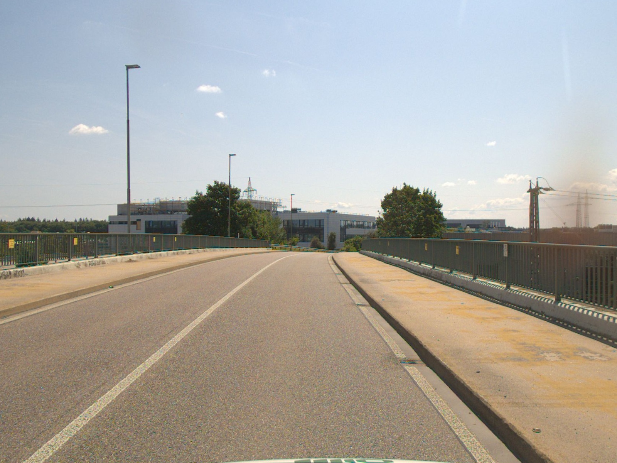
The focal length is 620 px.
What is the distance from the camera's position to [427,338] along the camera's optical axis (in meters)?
8.04

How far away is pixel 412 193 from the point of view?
79223mm

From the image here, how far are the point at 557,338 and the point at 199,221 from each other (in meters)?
69.5

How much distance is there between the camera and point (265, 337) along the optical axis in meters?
8.83

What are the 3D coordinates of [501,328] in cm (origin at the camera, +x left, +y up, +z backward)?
(-273, -132, -883)

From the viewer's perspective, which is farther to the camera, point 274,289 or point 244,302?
point 274,289

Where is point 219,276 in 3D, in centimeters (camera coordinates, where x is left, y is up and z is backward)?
(293, -142, -2061)

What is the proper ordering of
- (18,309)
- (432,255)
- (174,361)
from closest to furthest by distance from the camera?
(174,361), (18,309), (432,255)

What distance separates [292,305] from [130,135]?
18.1 metres

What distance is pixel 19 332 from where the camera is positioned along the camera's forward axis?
8.99 m

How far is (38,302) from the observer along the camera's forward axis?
11.8 metres

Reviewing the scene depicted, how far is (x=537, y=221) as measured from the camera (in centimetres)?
4449

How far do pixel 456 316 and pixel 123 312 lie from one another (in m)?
5.86

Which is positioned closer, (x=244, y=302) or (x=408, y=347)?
(x=408, y=347)

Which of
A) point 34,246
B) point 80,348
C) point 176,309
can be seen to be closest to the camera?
point 80,348

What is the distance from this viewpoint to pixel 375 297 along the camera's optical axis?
1335cm

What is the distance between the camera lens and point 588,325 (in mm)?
8768

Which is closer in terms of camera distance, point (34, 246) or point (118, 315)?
point (118, 315)

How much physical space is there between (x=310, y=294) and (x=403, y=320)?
569 cm

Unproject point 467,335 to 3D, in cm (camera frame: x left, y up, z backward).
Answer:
(-213, -133, -833)

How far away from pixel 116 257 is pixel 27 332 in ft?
53.3

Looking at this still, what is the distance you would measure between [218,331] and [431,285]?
820 cm

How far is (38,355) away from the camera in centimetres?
741
